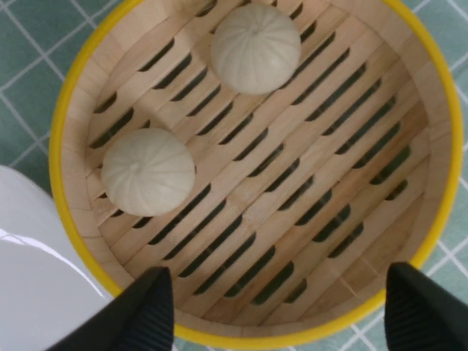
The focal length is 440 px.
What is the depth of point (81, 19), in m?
0.327
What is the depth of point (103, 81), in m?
0.280
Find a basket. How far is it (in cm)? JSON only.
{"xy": [328, 155], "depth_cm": 28.5}
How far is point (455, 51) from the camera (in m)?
0.318
